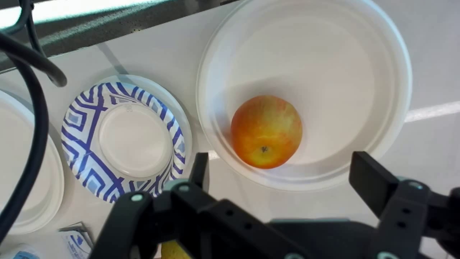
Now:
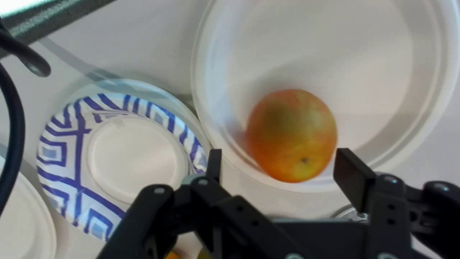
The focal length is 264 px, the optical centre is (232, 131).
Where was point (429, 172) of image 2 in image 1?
hidden
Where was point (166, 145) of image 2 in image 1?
[158, 129]
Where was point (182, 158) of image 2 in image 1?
[167, 142]
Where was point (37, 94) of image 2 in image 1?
[76, 75]
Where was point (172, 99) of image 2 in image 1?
[168, 95]
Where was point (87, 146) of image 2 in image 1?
[101, 120]
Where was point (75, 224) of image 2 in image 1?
[77, 177]
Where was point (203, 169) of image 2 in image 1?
[179, 153]
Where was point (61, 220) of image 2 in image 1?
[68, 175]
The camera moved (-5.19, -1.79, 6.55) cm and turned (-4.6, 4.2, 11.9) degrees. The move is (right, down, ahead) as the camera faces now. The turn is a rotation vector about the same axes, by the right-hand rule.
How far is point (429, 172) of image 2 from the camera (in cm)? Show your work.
In image 1: hidden, so can't triangulate
Estimated depth ~ 27.2 cm
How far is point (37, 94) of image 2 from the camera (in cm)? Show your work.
In image 1: (76, 75)
Lens distortion: small
Without the rotation = (76, 75) rotated by (4.6, -4.2, -11.9) degrees = (35, 87)
Shift in y = 87 - 94 = -7 px, too small to triangulate
Estimated depth ~ 24.5 cm
